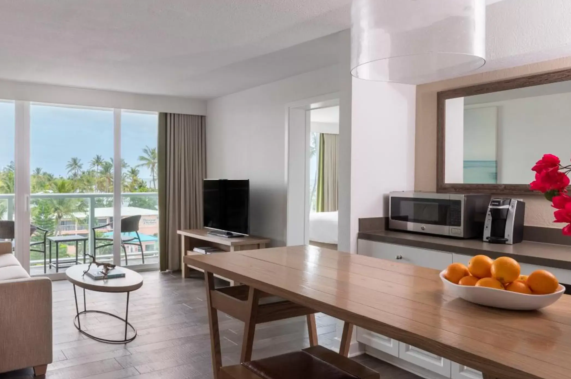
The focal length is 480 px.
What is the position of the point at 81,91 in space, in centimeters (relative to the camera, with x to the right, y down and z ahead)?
(-249, -120, 566)

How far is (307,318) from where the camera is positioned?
2250 mm

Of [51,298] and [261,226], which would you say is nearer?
[51,298]

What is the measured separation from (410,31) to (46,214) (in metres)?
5.32

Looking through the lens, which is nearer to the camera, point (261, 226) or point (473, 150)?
point (473, 150)

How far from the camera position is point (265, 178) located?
18.2 feet

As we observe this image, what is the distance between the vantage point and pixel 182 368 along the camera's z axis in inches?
123

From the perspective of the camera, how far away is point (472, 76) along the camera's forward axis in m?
3.44

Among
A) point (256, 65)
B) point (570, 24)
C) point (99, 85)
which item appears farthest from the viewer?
point (99, 85)

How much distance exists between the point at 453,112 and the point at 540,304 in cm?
250

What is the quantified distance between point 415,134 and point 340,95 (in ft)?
2.41

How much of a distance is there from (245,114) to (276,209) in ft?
4.35

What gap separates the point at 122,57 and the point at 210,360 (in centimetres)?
265

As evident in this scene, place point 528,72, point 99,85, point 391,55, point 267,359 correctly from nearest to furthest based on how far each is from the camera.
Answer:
point 391,55, point 267,359, point 528,72, point 99,85

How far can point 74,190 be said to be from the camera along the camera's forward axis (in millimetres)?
5791

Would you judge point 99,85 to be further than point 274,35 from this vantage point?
Yes

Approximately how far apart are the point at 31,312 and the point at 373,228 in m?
2.32

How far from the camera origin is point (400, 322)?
1185 mm

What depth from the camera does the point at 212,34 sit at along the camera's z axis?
3.50m

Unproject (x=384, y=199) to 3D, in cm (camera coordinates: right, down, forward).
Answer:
(71, 7, 358)

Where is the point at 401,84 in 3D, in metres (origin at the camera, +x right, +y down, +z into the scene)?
(0.86, -0.79, 3.69)

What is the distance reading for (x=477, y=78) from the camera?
3.42 meters

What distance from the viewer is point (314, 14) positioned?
3067 mm
